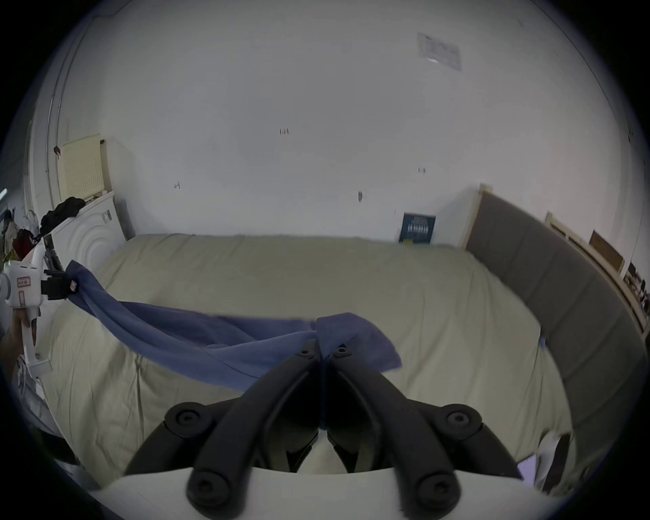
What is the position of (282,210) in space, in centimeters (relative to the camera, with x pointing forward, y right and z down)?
(90.1, -20.7, -24.2)

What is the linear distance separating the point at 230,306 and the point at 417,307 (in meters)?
0.508

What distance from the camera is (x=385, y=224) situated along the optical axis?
90.5 cm

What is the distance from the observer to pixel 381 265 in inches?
25.76

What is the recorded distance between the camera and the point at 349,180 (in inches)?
31.94

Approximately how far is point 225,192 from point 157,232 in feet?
2.258

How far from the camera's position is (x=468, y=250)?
77.0 cm

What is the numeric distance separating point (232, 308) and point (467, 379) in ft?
1.953

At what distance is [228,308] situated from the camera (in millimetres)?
467

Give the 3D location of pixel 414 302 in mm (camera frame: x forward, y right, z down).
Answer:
(493, 248, 118)

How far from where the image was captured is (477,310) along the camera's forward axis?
1.436 ft

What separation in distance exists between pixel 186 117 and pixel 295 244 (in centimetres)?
90.7

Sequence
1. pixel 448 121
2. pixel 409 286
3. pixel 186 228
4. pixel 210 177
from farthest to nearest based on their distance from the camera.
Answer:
1. pixel 186 228
2. pixel 210 177
3. pixel 448 121
4. pixel 409 286

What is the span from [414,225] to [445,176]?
0.987 feet

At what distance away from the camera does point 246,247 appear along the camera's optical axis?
29.78 inches

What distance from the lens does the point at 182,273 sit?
0.587m

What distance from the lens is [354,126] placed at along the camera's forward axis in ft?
2.245

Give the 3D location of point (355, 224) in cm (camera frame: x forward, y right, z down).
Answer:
(91.8, 15.0, -17.3)

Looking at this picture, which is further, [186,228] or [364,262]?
[186,228]

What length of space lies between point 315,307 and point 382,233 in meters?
0.600

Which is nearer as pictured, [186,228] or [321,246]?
[321,246]

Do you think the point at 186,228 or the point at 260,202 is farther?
the point at 186,228

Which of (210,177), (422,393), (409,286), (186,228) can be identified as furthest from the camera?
(186,228)
